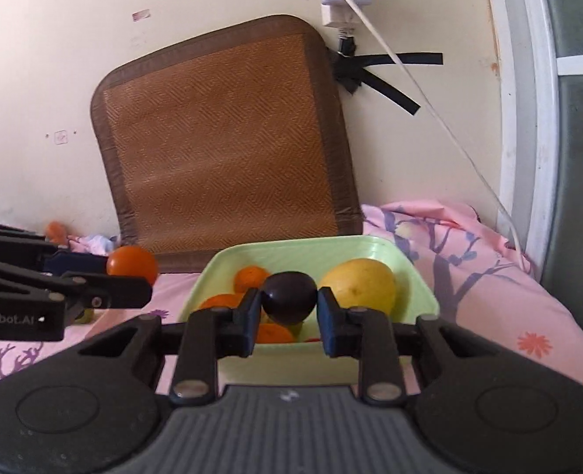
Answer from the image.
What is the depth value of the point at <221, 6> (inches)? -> 15.0 inches
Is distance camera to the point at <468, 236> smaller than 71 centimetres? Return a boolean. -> True
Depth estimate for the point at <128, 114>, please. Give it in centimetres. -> 43.2 centimetres
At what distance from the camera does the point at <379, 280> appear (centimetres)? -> 22.8 centimetres
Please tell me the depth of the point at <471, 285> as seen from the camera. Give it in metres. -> 0.285 metres
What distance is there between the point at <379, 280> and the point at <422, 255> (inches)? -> 5.8 inches
